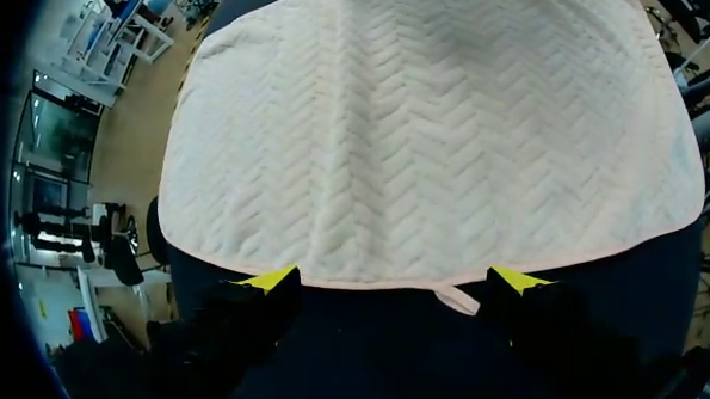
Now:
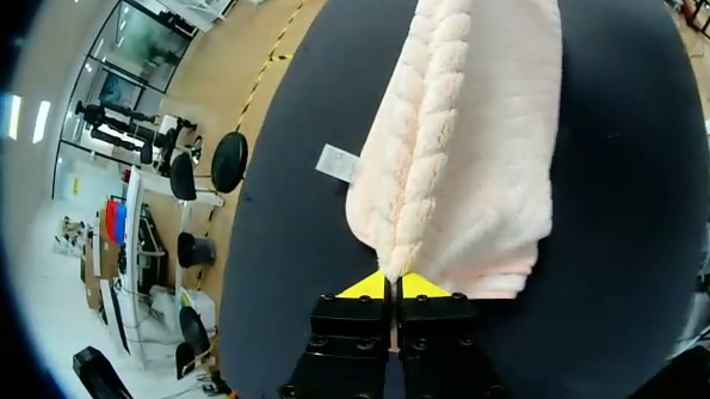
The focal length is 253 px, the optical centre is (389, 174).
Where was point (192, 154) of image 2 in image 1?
[130, 237]
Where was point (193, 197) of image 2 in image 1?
[141, 279]
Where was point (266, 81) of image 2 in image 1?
hidden
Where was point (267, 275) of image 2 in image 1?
hidden
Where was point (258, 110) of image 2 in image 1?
hidden
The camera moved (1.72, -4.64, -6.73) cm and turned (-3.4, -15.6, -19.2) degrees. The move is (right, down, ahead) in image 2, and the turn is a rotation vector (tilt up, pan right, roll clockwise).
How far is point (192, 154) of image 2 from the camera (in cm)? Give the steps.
In image 1: (130, 237)
Lens distortion: too large to triangulate
Depth: about 175.2 cm
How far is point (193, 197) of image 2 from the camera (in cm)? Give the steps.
In image 1: (141, 279)
Lens distortion: too large to triangulate
Depth: about 88.1 cm
